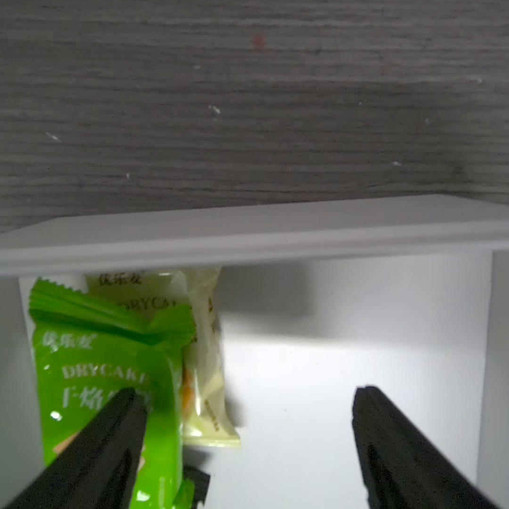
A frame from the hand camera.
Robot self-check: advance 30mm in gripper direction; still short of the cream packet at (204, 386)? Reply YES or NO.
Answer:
NO
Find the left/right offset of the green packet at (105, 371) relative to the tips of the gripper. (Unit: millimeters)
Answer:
left: 40
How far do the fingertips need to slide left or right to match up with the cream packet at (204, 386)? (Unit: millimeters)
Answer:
left: 12
